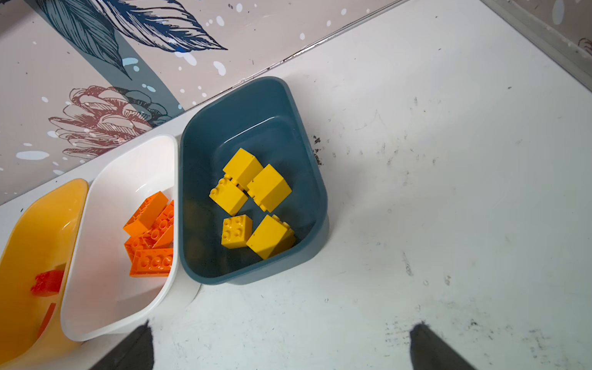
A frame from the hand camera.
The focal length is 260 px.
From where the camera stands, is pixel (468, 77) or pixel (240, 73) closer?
pixel (468, 77)

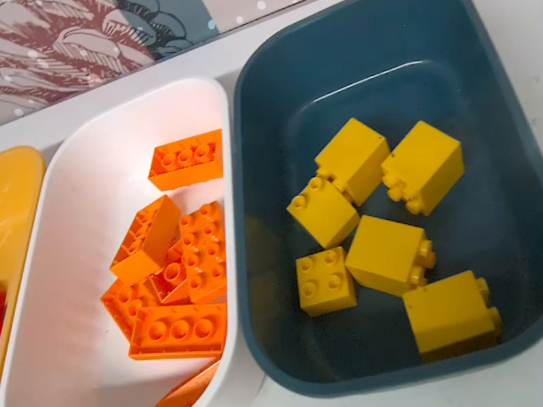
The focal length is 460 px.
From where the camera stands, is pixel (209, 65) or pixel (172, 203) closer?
pixel (172, 203)

